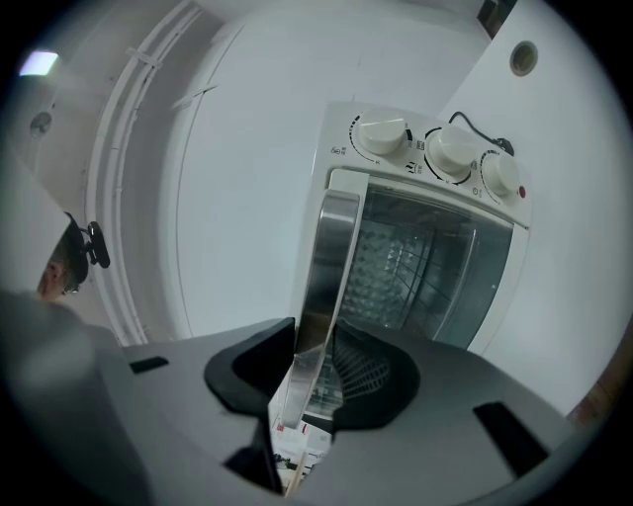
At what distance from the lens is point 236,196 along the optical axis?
26.31 inches

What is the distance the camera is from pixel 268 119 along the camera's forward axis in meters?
0.558

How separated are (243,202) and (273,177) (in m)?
0.195

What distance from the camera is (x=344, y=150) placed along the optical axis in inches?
4.36

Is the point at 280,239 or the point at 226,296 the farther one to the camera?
the point at 226,296

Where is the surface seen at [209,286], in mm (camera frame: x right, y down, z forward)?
(-703, 242, 842)

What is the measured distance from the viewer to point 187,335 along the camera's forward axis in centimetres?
112.4

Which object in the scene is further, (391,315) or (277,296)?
(277,296)

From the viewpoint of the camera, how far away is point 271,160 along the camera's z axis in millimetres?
594

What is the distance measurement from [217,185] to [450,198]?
0.936 m

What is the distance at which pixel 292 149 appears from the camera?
563 millimetres

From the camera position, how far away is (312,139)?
1.760 ft

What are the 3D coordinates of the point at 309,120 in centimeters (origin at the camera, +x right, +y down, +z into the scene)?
(-3.0, -55.7, 52.0)

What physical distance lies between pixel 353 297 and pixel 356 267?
0.086 m

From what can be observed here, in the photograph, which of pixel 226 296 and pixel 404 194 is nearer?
pixel 404 194

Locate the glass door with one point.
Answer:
(435, 267)

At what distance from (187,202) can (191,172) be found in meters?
0.196

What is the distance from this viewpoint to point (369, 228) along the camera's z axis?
0.342 meters

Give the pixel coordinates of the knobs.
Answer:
(450, 148)
